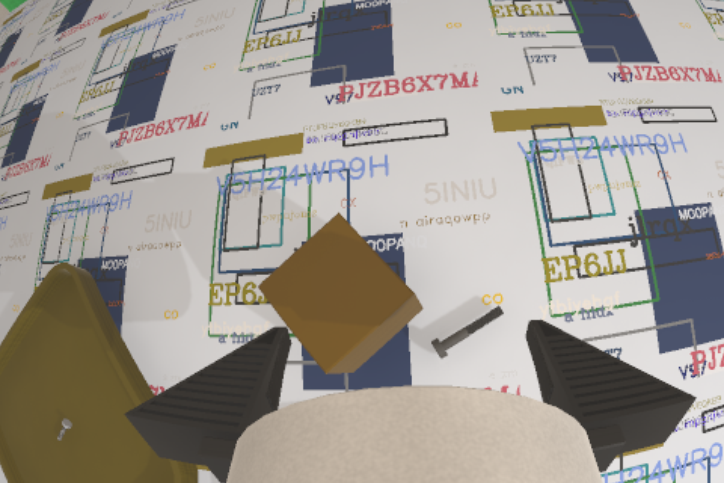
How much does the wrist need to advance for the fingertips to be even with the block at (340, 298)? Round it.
3 centimetres.
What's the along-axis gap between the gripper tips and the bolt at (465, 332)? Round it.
4 centimetres.
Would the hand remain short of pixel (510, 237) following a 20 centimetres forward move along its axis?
Nope.
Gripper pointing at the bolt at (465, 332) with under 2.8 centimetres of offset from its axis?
Nope.
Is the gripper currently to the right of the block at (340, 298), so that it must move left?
Yep.
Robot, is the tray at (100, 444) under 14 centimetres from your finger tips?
Nope.
